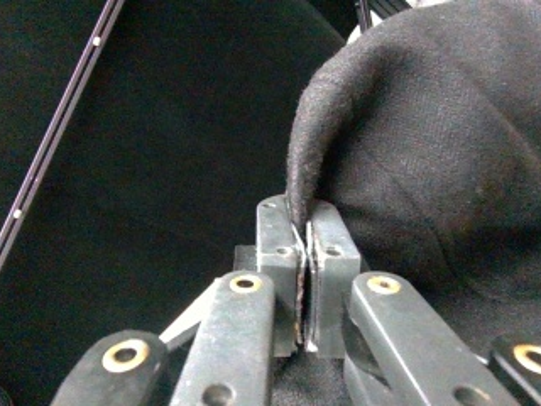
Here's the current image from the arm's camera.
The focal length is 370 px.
Q: At what distance from the camera does the spot at pixel [271, 54] appear (m)? No need to be exact. Reply in plain English.
A: 1.3 m from the camera.
Q: From the camera, how far is the spot at pixel [207, 200] (m)? No need to be exact. Reply in plain English.
A: The camera is 1.3 m from the spot at pixel [207, 200].
Q: Is it the case that the spot at pixel [49, 285] lies farther from the camera than the spot at pixel [261, 171]?
A: no
